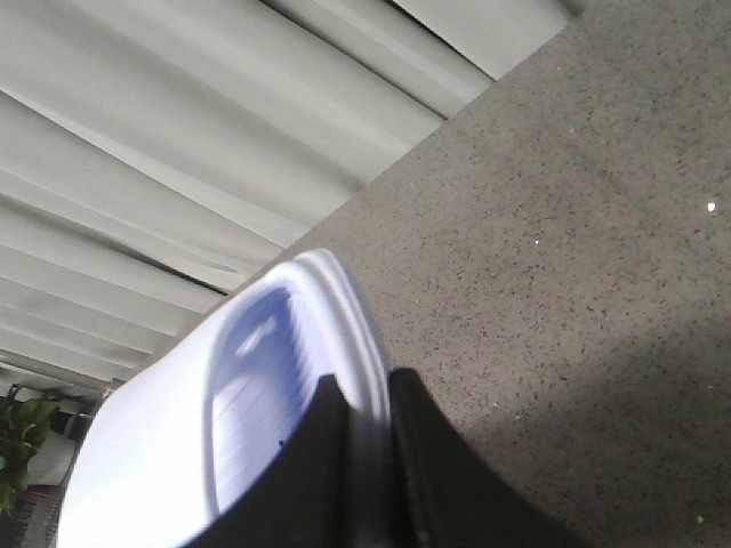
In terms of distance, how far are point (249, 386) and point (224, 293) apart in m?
0.94

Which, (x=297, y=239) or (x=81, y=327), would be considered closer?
(x=297, y=239)

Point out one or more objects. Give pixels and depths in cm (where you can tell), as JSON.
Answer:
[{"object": "blue slipper", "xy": [302, 314]}, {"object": "potted plant", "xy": [21, 441], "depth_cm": 146.7}]

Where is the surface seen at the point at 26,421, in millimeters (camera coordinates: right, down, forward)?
(-917, 427, 1507)

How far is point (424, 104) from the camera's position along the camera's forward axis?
0.65 m

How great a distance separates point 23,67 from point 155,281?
489 millimetres

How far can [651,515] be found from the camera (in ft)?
0.96

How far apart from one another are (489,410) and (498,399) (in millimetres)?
11

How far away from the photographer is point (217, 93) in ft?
2.24

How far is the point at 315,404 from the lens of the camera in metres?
0.10

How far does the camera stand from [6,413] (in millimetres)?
1489

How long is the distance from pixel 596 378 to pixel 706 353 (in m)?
0.07

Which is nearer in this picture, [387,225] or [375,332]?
[375,332]

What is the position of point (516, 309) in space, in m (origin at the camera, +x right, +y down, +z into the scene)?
(0.113, 0.037, 0.430)

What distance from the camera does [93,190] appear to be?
2.582 feet

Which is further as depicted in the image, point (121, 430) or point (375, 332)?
point (121, 430)

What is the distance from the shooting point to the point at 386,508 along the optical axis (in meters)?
0.09

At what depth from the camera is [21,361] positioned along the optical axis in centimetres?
138.6
